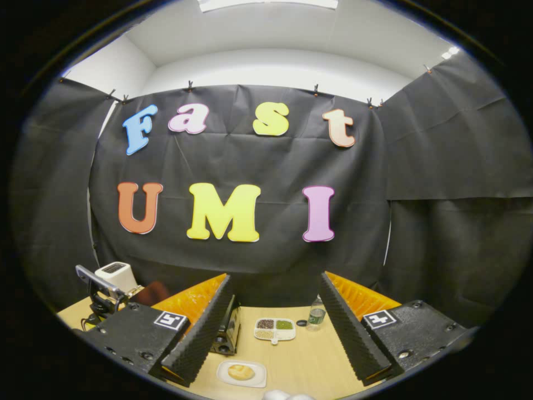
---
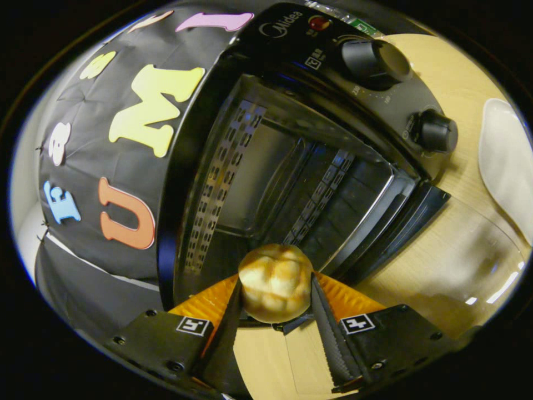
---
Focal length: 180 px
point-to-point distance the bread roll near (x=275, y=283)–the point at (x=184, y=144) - 4.4 inches
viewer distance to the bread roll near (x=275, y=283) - 4.4 inches
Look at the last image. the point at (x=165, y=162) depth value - 19.2 inches
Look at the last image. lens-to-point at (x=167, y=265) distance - 3.9 inches
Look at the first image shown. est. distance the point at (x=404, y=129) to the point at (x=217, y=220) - 45.5 inches
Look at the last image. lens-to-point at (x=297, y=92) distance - 2.7 inches
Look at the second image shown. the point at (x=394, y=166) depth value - 4.3 inches
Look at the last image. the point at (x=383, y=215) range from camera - 5.4 inches
